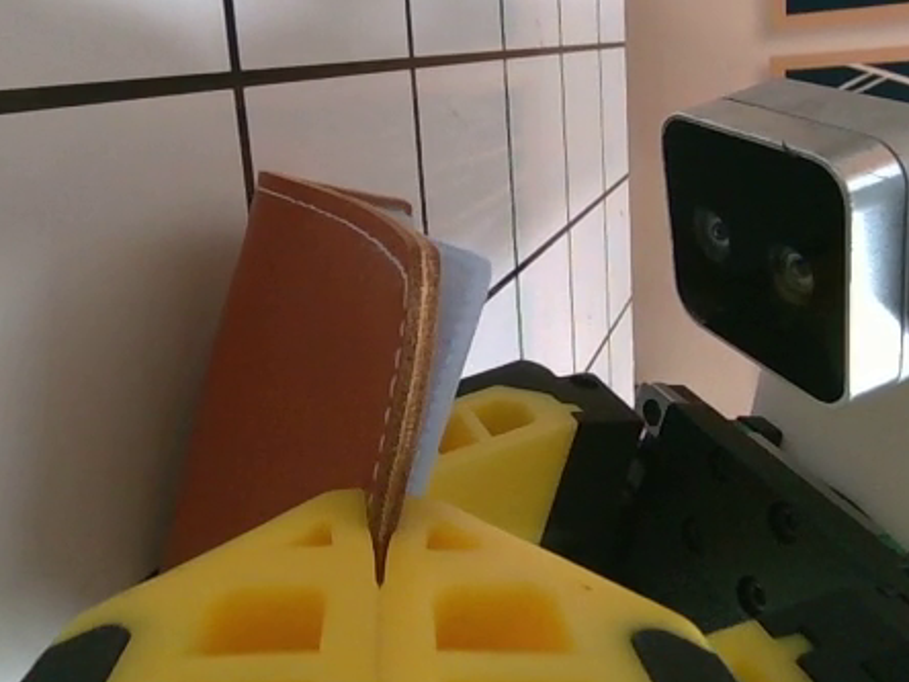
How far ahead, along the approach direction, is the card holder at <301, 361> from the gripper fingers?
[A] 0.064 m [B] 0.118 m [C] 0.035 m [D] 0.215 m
C
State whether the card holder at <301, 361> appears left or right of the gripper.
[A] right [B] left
B
